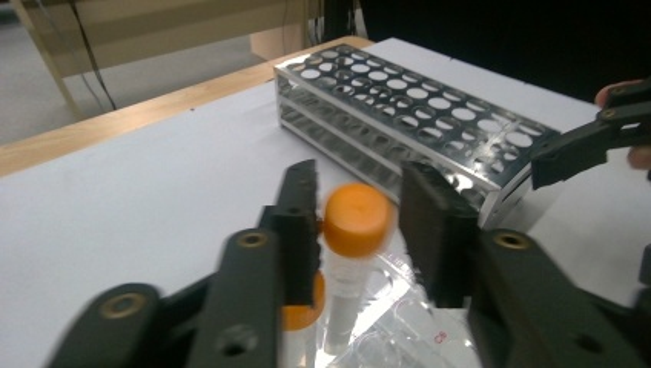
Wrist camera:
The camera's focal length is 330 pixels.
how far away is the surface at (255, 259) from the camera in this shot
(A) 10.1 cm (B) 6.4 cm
B
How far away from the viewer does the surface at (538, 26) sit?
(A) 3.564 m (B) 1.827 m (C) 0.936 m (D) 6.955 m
C
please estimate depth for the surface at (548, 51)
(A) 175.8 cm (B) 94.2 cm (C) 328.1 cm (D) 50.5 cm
B
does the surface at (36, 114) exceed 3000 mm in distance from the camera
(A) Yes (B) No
B
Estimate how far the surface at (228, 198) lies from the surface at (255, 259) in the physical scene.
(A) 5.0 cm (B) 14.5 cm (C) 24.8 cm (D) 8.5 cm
C
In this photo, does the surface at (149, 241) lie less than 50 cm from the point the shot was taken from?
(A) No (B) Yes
B
